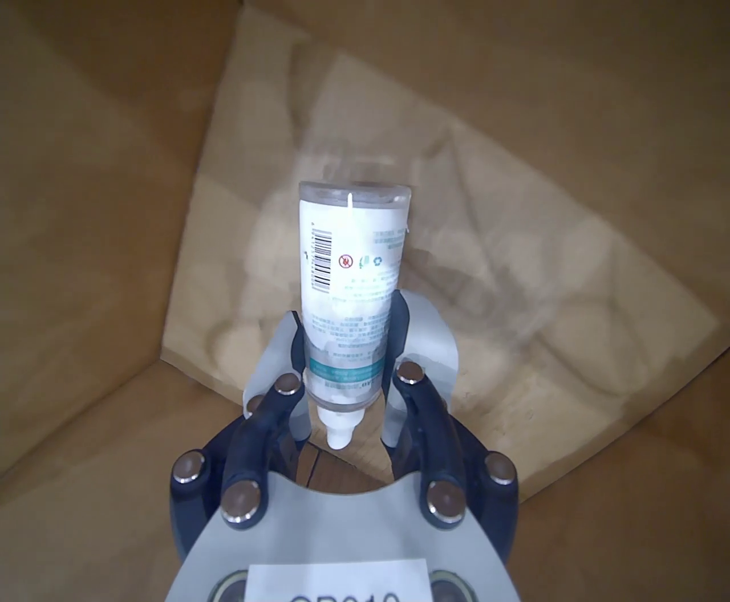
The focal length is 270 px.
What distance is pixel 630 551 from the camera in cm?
12.6

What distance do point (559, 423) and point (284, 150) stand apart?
9.16 inches

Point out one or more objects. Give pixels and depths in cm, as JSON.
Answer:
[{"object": "white tube", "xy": [351, 256], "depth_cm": 9.2}, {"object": "box", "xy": [541, 319], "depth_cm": 14.8}]

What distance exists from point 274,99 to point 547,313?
0.591 ft

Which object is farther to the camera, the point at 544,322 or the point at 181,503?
the point at 544,322

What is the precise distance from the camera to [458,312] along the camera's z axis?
0.508 ft

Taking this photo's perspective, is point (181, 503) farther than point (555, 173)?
No

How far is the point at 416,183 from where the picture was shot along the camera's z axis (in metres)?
0.134

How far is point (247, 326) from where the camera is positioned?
18.3 centimetres

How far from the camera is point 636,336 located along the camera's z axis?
0.464ft

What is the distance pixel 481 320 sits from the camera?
15.4cm

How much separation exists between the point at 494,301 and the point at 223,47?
0.610 feet

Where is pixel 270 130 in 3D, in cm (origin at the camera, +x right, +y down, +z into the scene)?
(-4.3, -8.5, 13.6)

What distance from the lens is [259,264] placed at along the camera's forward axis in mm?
165

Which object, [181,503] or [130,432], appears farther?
[130,432]

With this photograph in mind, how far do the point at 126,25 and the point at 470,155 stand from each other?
0.141m

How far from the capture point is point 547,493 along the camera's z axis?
18.8 cm

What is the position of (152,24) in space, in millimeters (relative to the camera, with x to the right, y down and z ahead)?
(-73, -100, 89)
